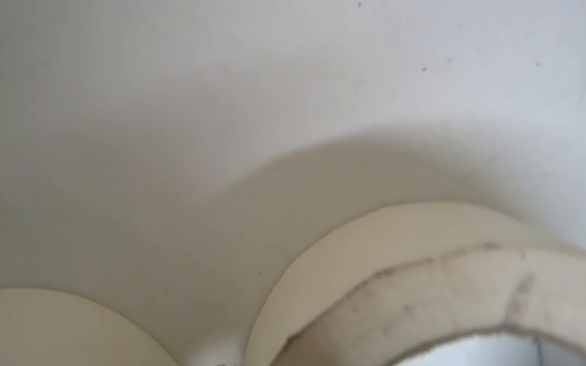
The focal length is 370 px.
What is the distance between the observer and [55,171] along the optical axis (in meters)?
0.106

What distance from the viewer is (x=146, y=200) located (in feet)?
0.352

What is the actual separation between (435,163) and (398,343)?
1.90 inches

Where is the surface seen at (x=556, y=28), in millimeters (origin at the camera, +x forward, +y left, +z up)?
(94, -68, 37)

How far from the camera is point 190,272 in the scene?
11.2cm

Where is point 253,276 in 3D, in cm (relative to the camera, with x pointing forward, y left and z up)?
(11.2, 1.2, -2.6)

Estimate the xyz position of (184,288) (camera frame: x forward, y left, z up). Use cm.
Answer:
(11.3, 3.3, -3.0)

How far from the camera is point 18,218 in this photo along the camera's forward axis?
0.355ft

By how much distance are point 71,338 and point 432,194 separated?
0.340 ft

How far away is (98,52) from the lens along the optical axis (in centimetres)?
9.9

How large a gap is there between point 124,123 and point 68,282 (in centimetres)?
5.0

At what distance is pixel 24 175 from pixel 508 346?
0.154 meters

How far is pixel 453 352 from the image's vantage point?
0.116 m

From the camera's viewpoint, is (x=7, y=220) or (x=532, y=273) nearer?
(x=532, y=273)

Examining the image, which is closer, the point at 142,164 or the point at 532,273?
the point at 532,273

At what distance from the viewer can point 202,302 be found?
11.4 cm

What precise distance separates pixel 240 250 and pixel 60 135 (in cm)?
5.9

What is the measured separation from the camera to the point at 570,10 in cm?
9.4

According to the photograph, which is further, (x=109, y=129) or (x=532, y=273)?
(x=109, y=129)

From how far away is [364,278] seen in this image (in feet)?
0.248

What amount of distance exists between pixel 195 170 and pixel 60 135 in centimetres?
3.9
